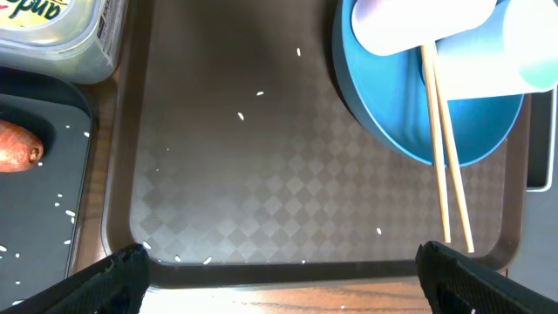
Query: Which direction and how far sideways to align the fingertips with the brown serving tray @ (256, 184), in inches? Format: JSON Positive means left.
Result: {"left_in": 0.7}
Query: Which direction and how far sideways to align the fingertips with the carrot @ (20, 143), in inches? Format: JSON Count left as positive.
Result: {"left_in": 5.6}
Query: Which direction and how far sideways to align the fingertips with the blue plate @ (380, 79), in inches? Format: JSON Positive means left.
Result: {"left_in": -3.7}
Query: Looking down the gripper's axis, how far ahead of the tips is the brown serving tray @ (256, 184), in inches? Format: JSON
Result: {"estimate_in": 4.8}
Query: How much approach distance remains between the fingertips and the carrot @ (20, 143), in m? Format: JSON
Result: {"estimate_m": 0.070}
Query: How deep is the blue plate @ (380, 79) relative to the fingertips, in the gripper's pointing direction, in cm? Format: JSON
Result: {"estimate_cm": 19.8}
